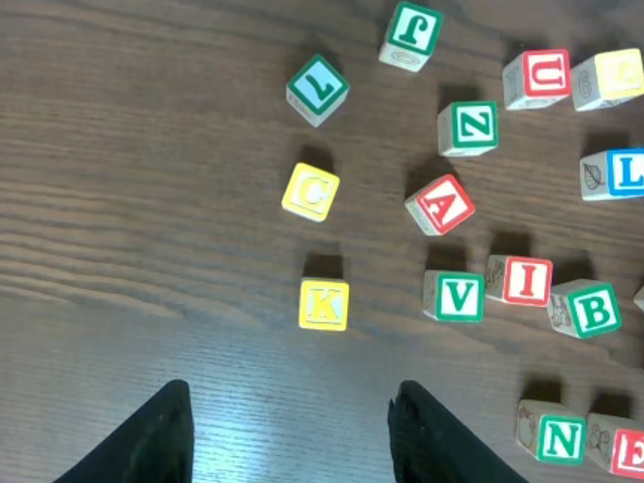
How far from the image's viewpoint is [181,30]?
1.092ft

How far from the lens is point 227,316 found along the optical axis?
0.333 m

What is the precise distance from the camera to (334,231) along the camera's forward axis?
1.112ft

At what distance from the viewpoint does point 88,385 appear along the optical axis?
326mm

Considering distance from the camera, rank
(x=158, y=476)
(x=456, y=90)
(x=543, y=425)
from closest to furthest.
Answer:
(x=158, y=476)
(x=543, y=425)
(x=456, y=90)

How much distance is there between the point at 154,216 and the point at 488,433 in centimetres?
27.7

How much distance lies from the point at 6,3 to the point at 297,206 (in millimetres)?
255

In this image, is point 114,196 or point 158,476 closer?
point 158,476

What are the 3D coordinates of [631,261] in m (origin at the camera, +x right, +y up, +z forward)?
(0.216, -0.014, 0.354)

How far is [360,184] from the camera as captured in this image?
34.1 centimetres

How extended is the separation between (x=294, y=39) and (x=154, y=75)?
102mm

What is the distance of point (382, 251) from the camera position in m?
0.341

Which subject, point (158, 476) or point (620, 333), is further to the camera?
point (620, 333)

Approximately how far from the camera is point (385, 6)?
1.125 feet

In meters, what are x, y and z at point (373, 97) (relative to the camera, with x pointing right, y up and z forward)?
(0.035, 0.101, 0.342)

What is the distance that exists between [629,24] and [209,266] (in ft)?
1.125

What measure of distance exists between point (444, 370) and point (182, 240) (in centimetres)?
20.4

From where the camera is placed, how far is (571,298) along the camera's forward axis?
0.319 metres

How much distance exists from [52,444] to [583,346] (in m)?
0.377

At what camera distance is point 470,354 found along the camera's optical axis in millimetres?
345

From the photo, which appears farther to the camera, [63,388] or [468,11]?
[468,11]

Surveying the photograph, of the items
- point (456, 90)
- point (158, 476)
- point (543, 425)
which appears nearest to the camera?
point (158, 476)

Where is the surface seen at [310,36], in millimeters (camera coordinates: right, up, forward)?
(-8, 144, 339)
